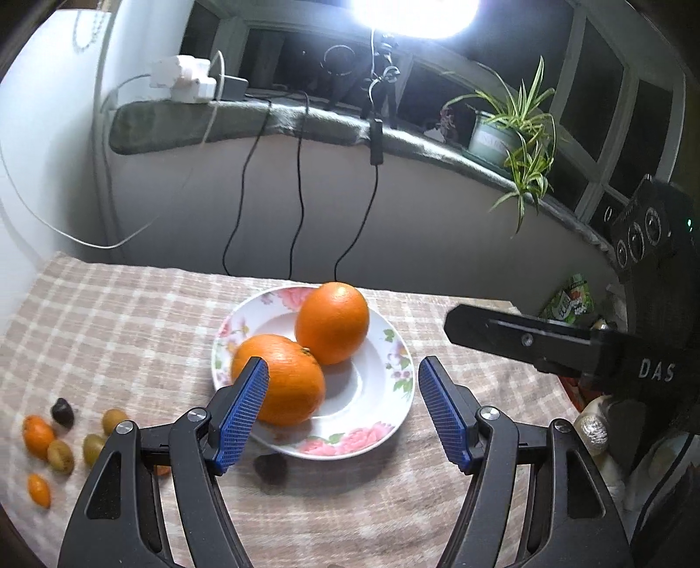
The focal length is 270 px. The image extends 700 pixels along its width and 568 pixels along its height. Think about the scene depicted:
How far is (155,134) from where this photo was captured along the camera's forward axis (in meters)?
0.283

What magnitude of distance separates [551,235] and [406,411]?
1.965 feet

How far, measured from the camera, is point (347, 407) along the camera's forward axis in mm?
222

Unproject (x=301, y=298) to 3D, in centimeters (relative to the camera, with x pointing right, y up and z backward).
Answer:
(-4.5, -0.8, -27.9)

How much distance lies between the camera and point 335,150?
0.356m

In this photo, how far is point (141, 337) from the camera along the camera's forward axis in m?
0.211

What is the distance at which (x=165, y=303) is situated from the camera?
249mm

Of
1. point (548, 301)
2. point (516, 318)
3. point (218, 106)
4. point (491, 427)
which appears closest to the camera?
point (491, 427)

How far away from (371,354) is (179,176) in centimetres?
38.6

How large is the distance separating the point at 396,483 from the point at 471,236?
459 millimetres

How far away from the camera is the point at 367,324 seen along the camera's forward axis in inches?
9.65

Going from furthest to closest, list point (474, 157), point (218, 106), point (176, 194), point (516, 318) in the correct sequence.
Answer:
point (474, 157) > point (176, 194) > point (218, 106) > point (516, 318)

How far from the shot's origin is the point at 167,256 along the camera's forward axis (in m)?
0.429

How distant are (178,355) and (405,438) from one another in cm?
22.6

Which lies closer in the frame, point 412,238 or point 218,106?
point 218,106

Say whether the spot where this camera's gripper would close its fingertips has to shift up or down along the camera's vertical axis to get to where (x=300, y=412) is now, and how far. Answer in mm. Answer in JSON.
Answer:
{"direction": "down", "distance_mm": 47}

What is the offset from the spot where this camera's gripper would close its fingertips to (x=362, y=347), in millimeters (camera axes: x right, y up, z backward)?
(18, -23, -138)

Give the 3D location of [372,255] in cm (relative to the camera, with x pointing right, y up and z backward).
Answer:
(5.1, 6.4, -49.1)

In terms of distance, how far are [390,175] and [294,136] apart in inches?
6.31

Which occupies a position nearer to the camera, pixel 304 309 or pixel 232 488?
pixel 232 488

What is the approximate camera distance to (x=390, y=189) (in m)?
0.409

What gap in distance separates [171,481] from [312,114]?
0.446m

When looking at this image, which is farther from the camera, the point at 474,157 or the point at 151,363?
the point at 474,157

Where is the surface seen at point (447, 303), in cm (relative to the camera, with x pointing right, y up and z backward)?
(15.7, -2.0, -39.4)

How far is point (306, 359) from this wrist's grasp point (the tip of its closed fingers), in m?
0.061

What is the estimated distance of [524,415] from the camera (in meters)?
0.258

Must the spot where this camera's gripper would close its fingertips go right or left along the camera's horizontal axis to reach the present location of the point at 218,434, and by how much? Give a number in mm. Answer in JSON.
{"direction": "left", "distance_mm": 38}
